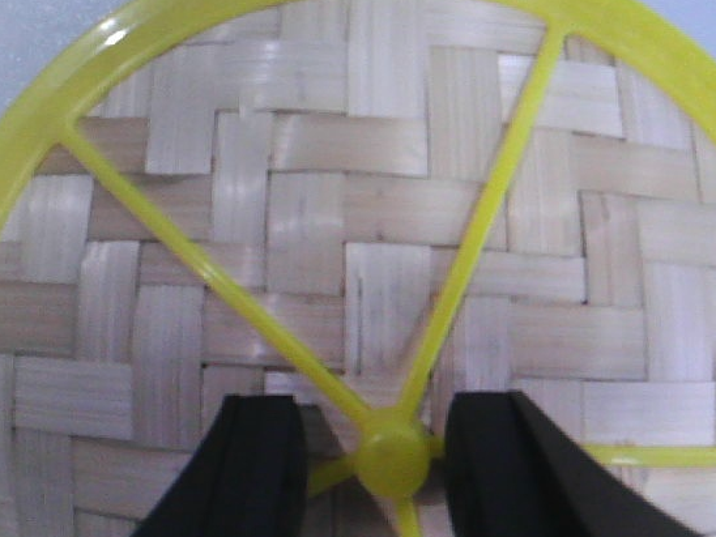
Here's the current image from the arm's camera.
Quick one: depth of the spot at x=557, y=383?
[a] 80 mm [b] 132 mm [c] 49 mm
b
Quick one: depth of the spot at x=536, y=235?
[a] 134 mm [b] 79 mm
a
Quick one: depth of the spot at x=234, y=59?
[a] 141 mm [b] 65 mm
a
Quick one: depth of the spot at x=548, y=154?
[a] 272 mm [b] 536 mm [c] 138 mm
c
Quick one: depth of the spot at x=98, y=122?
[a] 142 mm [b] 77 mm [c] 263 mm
a
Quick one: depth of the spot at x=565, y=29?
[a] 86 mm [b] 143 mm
b
